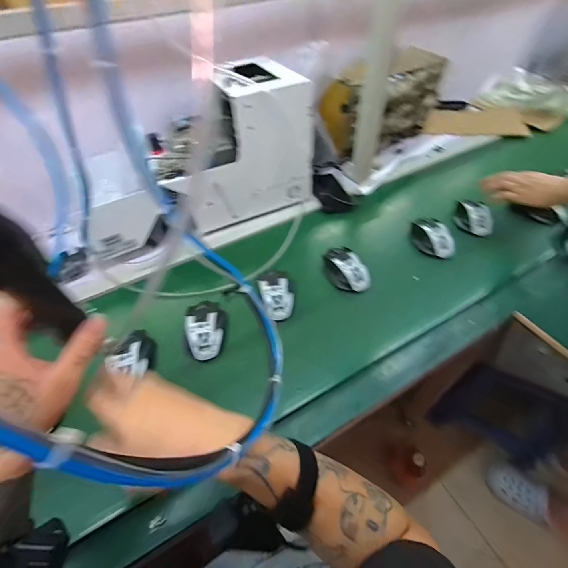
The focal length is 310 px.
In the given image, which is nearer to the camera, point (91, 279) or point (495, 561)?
point (91, 279)

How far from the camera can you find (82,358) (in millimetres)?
289

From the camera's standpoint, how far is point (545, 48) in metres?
1.179

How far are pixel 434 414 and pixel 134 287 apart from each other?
111.0cm

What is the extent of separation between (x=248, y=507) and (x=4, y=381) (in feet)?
0.756

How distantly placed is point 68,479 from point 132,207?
0.471 meters

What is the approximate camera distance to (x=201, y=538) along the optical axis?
1.599 feet

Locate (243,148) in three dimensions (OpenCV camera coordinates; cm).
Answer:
(-8.4, -27.9, 63.7)

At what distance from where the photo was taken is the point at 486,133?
3.328 ft

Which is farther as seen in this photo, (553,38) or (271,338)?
(553,38)

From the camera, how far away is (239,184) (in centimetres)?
68.2

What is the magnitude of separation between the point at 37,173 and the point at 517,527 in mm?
1569

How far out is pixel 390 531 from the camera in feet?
0.935

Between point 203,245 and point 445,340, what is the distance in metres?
0.529

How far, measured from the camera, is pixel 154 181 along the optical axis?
0.616 m

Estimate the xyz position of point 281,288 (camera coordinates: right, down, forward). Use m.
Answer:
(-0.005, 0.009, 0.593)

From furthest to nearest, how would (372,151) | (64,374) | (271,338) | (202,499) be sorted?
(372,151), (202,499), (271,338), (64,374)

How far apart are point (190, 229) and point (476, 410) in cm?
108.5

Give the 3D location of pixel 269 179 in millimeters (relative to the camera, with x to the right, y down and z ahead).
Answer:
(-32, -233, 693)

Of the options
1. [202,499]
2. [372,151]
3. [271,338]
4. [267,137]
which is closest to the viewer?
[271,338]

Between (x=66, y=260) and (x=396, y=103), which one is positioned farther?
(x=396, y=103)

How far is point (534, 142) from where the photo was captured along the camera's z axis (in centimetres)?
101.5

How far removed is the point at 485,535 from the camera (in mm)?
909
